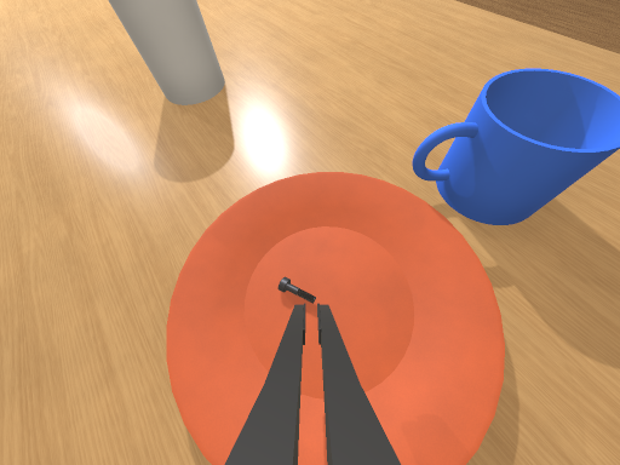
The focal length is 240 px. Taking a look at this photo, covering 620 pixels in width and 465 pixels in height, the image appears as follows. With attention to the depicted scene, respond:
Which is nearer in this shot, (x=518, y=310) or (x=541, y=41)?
(x=518, y=310)

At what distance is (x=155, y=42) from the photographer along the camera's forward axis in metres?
0.271

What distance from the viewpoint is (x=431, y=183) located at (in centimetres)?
24.3

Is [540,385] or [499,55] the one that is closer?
[540,385]

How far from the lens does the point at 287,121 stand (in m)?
0.304

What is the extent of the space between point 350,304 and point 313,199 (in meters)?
0.099

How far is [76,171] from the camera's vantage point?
0.284 meters

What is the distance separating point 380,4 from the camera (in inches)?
17.80

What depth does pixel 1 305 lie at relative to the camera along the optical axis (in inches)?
8.19

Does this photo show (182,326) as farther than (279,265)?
No

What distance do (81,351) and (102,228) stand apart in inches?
4.51

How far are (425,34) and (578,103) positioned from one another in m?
0.298

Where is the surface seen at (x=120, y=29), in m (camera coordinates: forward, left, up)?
(0.470, 0.365, 0.391)

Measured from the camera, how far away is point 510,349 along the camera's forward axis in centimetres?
16.9

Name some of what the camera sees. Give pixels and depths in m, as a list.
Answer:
- bolt [294, 290]: 0.186 m
- mug [516, 164]: 0.164 m
- plate [378, 300]: 0.186 m

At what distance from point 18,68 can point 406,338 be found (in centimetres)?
71.4

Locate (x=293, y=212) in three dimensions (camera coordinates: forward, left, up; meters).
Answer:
(0.224, 0.015, 0.018)

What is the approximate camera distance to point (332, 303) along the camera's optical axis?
18.8 cm
